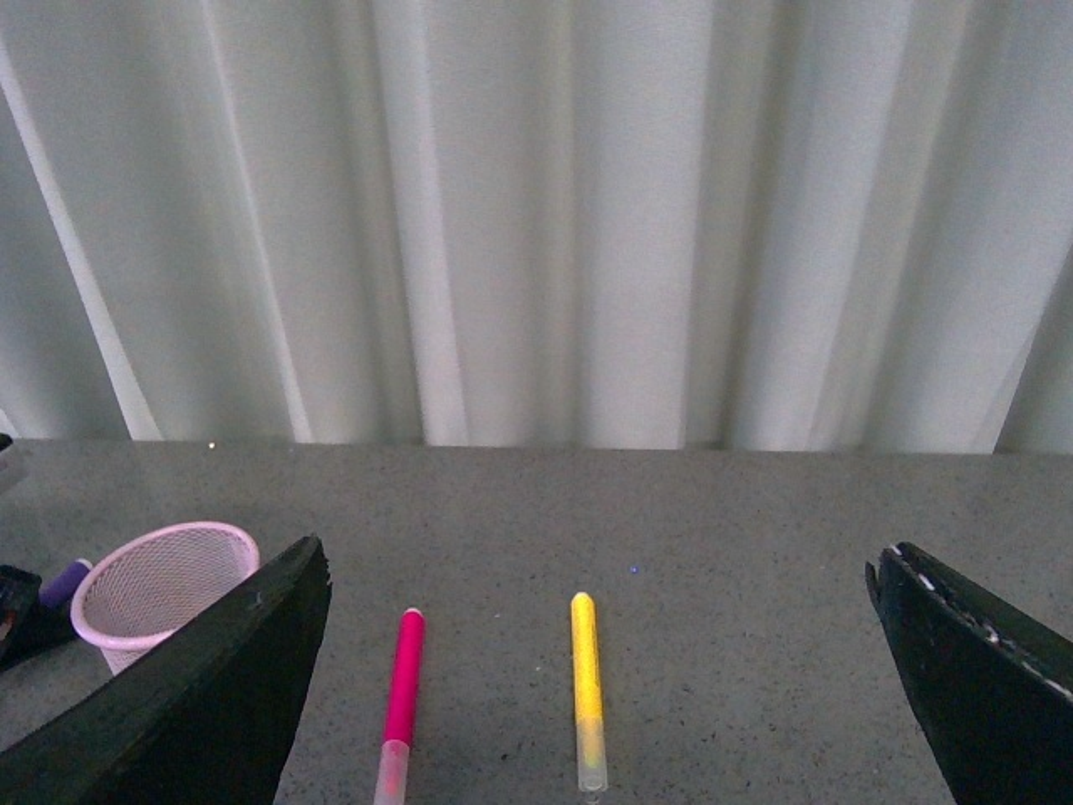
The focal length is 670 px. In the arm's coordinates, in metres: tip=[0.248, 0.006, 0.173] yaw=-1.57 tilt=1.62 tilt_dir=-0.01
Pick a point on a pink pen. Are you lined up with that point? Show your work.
Pink pen: at (411, 628)
Going straight down, the gripper lands: below the picture
Gap right in the picture ≈ -0.099 m
Gap up in the picture ≈ 0.252 m
Picture right, in the arm's axes = (cos(yaw), sin(yaw)) = (cos(-1.57), sin(-1.57)) = (0.001, -1.000)
Picture up, in the arm's axes = (-sin(yaw), cos(yaw)) = (1.000, 0.001)
Move = gap right · picture right + gap up · picture up = -0.099 · (0.001, -1.000) + 0.252 · (1.000, 0.001) = (0.252, 0.099) m
Target = tip + move = (0.248, 0.006) + (0.252, 0.099) = (0.500, 0.105) m
Distance to move = √(0.252² + 0.099²) = 0.271 m
Lined up (within 0.02 m)? 0.271 ≥ 0.02, so no
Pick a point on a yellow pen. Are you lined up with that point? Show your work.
Yellow pen: at (582, 611)
Going straight down, the gripper lands: below the picture
Gap right in the picture ≈ 0.016 m
Gap up in the picture ≈ 0.260 m
Picture right, in the arm's axes = (cos(yaw), sin(yaw)) = (cos(-1.57), sin(-1.57)) = (0.001, -1.000)
Picture up, in the arm's axes = (-sin(yaw), cos(yaw)) = (1.000, 0.001)
Move = gap right · picture right + gap up · picture up = 0.016 · (0.001, -1.000) + 0.260 · (1.000, 0.001) = (0.260, -0.016) m
Target = tip + move = (0.248, 0.006) + (0.260, -0.016) = (0.508, -0.010) m
Distance to move = √(0.260² + (-0.016)²) = 0.260 m
Lined up (within 0.02 m)? 0.260 ≥ 0.02, so no
